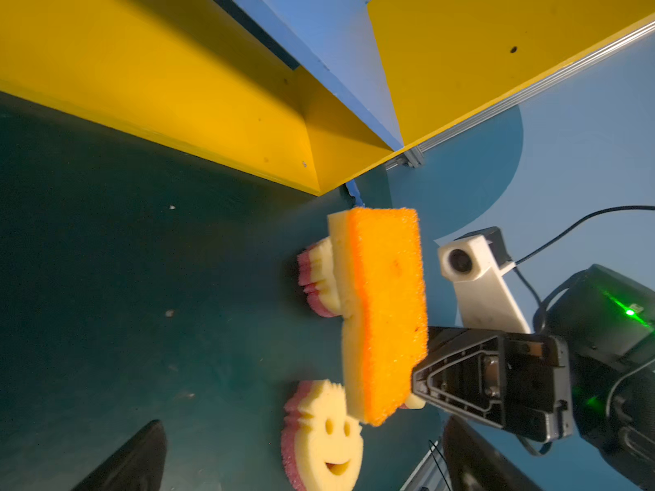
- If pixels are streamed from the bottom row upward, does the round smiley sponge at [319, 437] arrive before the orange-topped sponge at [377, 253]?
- Yes.
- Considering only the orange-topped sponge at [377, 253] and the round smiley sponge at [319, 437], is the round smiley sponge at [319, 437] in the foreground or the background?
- The background.
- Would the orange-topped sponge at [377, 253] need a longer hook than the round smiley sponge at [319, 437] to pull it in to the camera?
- No.
